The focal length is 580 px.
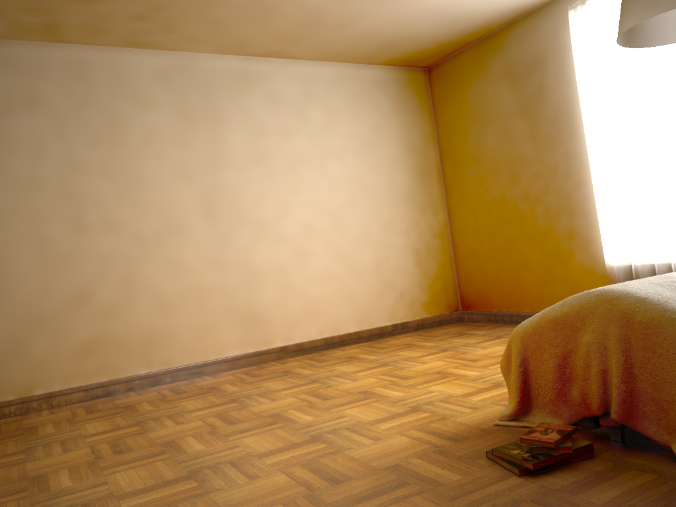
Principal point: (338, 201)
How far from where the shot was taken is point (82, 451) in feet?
8.74

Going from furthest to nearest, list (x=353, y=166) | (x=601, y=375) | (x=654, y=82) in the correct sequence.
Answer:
(x=353, y=166) → (x=654, y=82) → (x=601, y=375)

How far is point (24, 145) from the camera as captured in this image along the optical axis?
393 centimetres

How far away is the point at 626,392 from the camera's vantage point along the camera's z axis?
189 centimetres

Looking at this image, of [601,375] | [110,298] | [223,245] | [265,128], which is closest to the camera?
[601,375]

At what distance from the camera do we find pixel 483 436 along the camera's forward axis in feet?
7.18

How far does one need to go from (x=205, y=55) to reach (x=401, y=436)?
11.1ft

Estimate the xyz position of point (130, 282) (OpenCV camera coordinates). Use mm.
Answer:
(-1468, 574, 4123)

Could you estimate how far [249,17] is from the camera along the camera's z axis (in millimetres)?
4089

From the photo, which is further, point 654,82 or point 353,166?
point 353,166

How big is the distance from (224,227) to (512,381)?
2748 mm

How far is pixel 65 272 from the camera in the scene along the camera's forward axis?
3.93 meters

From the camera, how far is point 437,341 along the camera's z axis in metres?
4.50

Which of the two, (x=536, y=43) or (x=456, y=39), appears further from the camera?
(x=456, y=39)

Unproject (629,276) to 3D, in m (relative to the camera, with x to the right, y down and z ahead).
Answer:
(1.97, 0.51, 3.94)

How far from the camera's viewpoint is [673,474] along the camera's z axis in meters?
1.66

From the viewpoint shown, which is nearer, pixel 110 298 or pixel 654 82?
pixel 654 82

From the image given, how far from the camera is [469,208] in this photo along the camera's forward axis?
5.34 metres

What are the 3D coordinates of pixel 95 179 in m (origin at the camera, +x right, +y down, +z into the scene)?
(-1.71, -0.15, 4.11)

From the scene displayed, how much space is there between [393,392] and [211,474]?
1.18 m

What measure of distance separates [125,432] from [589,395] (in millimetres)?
2171

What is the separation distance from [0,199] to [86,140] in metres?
0.67

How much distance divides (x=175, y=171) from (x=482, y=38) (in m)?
2.84
